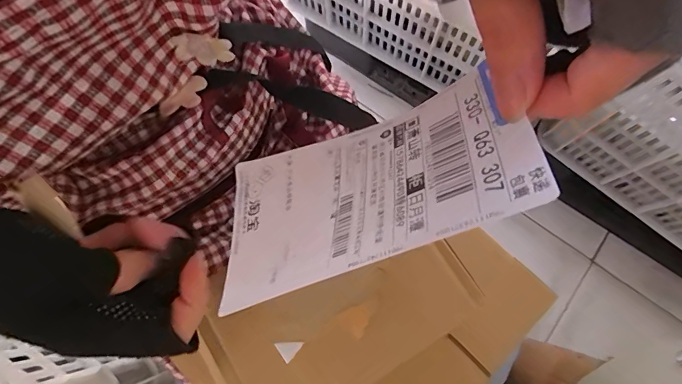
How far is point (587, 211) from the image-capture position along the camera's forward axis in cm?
84.8

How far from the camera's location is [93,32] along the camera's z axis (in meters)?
0.211

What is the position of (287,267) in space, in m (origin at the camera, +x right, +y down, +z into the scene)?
(-0.020, 0.029, 0.157)

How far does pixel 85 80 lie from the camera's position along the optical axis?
0.778 feet

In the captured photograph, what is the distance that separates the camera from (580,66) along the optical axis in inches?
4.47

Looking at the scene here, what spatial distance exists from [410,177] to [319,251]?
0.141 ft

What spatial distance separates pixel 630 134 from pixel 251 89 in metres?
0.567

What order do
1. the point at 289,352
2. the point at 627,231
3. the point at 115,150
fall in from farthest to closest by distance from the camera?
1. the point at 627,231
2. the point at 115,150
3. the point at 289,352

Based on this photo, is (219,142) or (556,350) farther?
(556,350)

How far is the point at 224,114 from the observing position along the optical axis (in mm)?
343

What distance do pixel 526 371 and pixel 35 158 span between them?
0.639m

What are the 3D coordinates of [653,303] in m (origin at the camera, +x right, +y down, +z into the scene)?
(0.623, 0.222, 0.791)

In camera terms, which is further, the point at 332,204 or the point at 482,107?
the point at 332,204

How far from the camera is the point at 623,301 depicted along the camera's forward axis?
2.619ft

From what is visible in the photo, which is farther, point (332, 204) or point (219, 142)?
point (219, 142)

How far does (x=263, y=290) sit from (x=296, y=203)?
0.134 ft

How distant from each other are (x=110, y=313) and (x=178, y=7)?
0.571ft

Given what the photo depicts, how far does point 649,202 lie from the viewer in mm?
674

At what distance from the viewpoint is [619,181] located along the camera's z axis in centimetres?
68.9

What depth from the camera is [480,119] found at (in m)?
0.143

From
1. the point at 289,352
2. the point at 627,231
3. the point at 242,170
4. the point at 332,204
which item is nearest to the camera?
the point at 332,204

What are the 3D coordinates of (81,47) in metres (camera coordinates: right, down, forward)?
(-0.132, -0.074, 0.215)

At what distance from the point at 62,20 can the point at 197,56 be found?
0.103 m
